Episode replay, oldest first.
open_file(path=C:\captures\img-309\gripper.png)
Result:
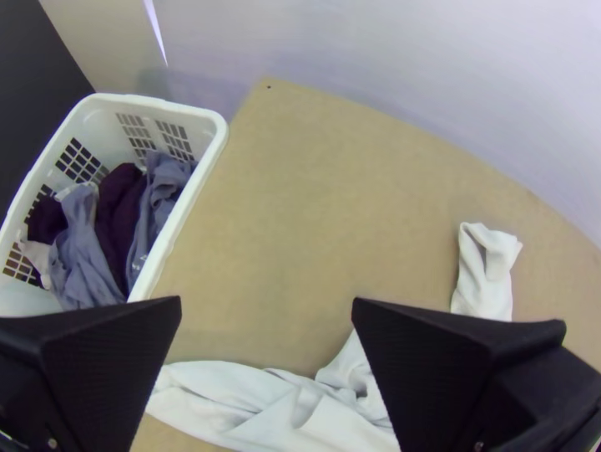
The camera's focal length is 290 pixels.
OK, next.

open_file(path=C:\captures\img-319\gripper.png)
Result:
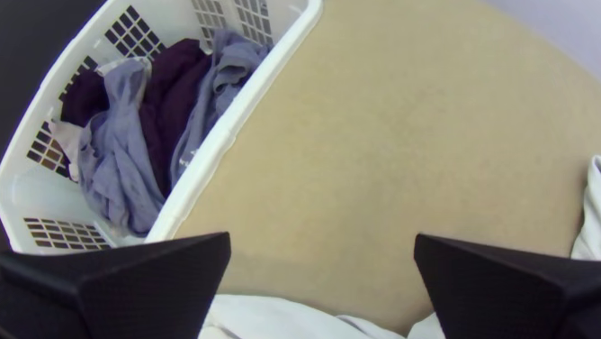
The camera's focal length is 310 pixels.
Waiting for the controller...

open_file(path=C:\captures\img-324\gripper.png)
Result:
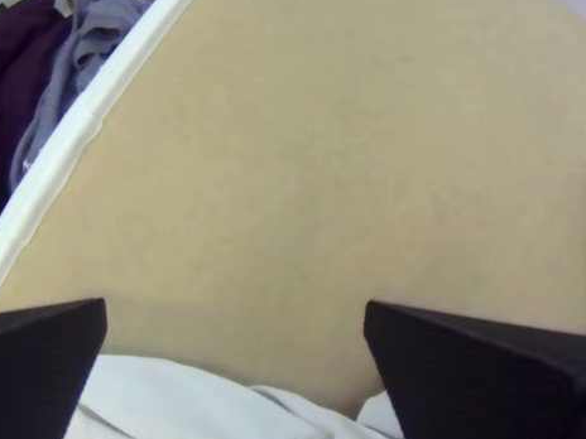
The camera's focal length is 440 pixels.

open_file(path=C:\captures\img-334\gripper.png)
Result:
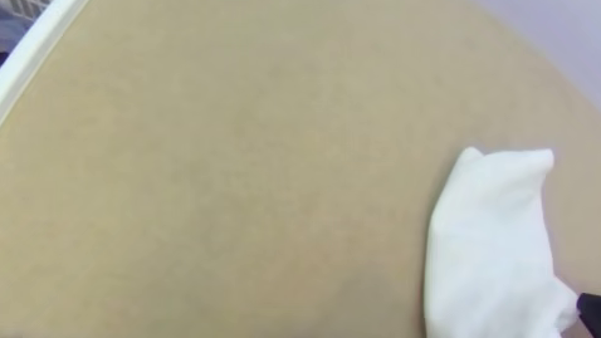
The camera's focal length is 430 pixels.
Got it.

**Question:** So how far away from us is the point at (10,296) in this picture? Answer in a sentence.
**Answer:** Its depth is about 20.1 cm.

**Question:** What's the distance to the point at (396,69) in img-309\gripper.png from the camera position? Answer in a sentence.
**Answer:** I'd estimate 49.9 cm.

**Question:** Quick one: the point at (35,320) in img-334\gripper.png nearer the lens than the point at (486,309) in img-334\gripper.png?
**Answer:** Yes.

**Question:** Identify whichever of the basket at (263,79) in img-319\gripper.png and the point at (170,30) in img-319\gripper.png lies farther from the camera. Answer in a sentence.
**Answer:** The more distant is the point at (170,30) in img-319\gripper.png.

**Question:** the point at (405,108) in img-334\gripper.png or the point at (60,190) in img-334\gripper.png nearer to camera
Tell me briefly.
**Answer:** The point at (60,190) in img-334\gripper.png, it seems.

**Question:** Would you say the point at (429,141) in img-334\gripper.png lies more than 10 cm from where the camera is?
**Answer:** Yes.

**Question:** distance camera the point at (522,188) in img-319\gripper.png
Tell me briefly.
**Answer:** Depth: 27.3 cm.

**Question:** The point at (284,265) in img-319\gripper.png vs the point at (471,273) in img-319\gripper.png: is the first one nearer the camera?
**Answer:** No.

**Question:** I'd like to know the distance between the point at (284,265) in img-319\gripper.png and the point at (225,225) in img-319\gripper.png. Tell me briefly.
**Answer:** Close to 7.0 cm.

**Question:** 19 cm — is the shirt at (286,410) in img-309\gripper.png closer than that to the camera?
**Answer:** No.

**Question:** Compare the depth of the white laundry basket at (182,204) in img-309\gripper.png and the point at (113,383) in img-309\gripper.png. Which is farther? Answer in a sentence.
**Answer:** It's the white laundry basket at (182,204) in img-309\gripper.png.

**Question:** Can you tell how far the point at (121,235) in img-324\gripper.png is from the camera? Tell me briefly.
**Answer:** Around 26.6 cm.

